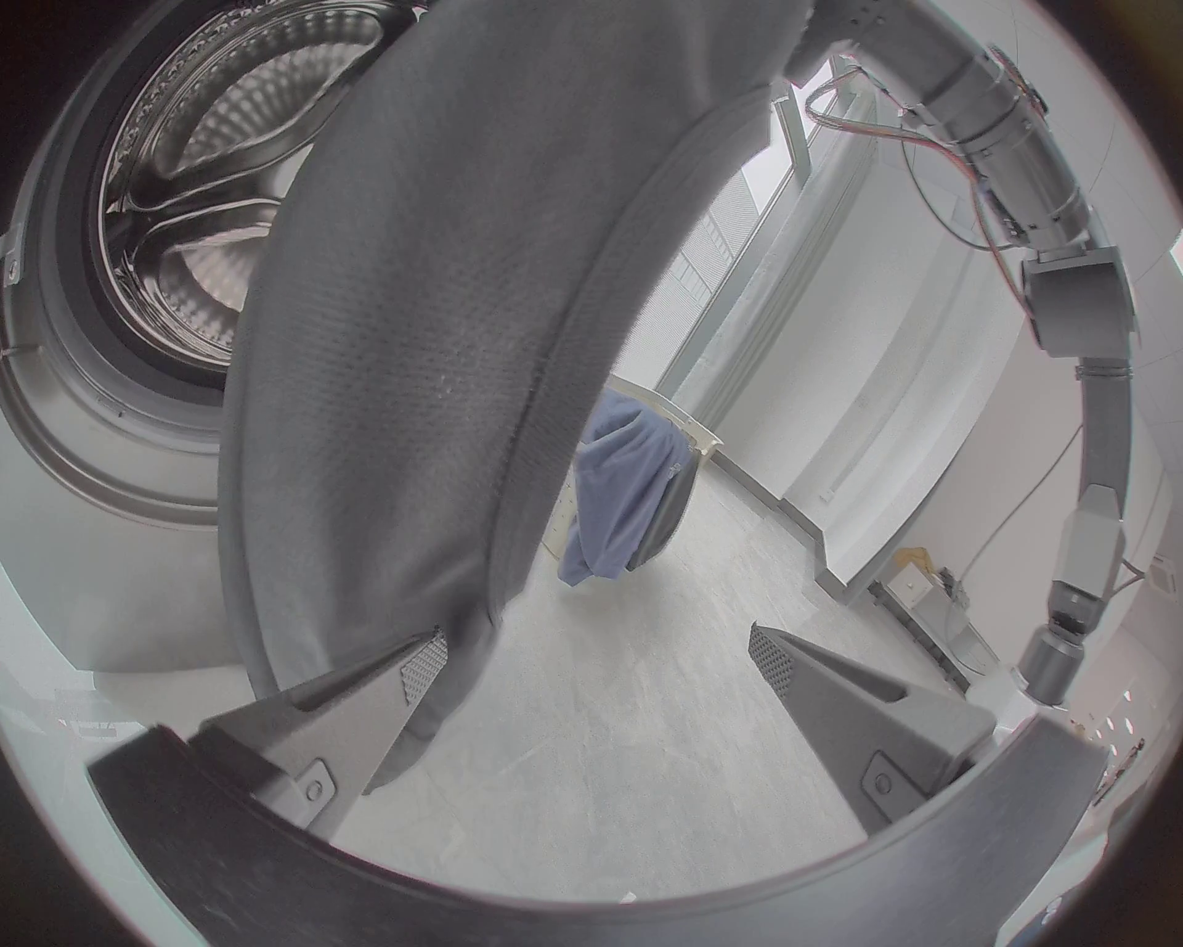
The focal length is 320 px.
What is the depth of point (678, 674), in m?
0.54
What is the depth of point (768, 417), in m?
2.05
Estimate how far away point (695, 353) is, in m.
1.80
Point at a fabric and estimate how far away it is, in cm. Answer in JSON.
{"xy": [630, 452], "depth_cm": 47.8}
